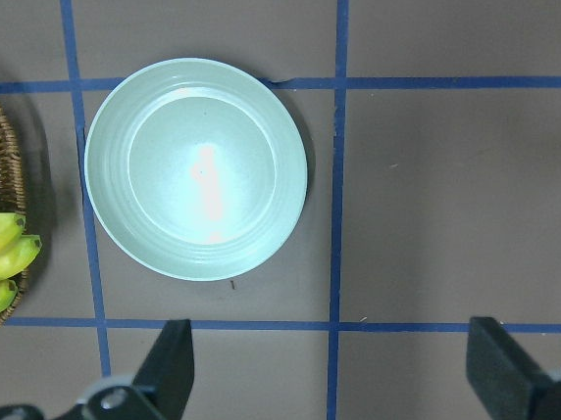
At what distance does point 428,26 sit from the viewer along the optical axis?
1.276 ft

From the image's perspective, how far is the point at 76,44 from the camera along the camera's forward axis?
411 mm

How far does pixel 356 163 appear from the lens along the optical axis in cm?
42.0

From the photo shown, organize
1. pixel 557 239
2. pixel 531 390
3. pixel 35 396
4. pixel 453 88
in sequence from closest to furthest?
1. pixel 531 390
2. pixel 453 88
3. pixel 557 239
4. pixel 35 396

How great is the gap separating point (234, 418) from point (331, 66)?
37.4cm

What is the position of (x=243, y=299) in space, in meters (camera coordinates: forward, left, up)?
(0.458, 0.037, -0.089)

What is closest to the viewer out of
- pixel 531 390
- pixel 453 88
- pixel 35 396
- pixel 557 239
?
pixel 531 390

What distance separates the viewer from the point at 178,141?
0.419 m

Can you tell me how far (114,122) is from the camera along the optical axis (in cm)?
40.7

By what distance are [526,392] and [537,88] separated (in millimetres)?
366

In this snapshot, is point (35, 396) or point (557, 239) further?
point (35, 396)

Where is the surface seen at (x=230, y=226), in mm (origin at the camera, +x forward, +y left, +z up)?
(434, 47, -16)

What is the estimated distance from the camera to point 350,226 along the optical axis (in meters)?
0.434

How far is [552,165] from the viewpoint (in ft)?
1.342

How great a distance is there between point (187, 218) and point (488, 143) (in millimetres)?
285

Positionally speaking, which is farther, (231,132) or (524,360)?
(231,132)

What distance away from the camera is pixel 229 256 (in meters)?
0.433

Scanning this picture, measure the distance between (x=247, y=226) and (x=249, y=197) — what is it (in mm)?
28

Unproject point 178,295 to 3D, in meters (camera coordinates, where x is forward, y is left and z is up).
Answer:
(0.461, 0.102, -0.085)

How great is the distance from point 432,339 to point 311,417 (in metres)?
0.154

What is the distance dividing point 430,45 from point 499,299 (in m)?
0.250

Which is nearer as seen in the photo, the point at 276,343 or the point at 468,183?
the point at 468,183

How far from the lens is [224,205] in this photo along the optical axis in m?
0.430
